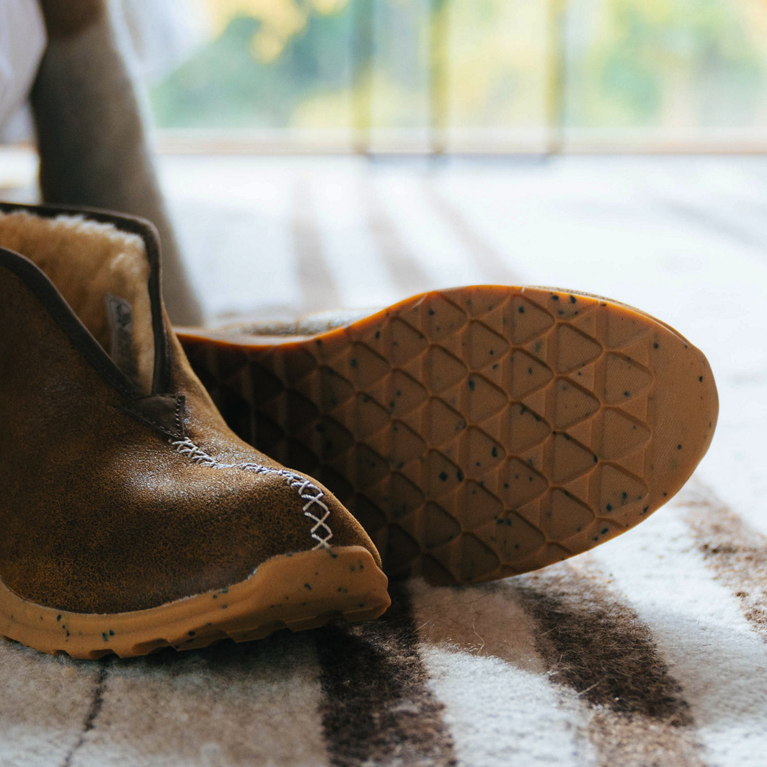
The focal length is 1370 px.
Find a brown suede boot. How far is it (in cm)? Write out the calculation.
Location: (475, 419)
Endpoints: (215, 400), (709, 438)
Apparent size = √((709 - 215)² + (438 - 400)²) = 495 px
Real size ≈ 19.0 cm
Depth = focal length × real size / apparent size = 1370 × 19.0 / 495 = 52.6 cm
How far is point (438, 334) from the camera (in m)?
0.529
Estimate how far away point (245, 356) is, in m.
0.574
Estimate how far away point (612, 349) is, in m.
0.499
